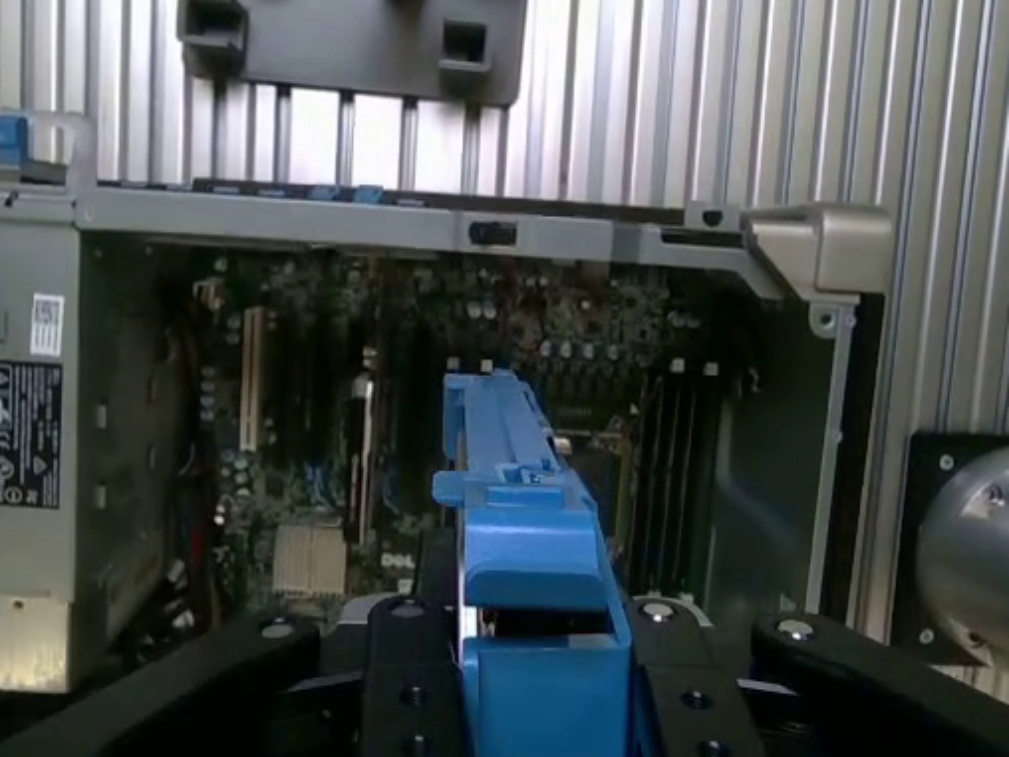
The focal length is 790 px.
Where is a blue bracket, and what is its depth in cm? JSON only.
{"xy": [547, 698], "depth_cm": 10.6}
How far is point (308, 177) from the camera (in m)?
0.490
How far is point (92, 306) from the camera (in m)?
0.345
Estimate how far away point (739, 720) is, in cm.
9.1
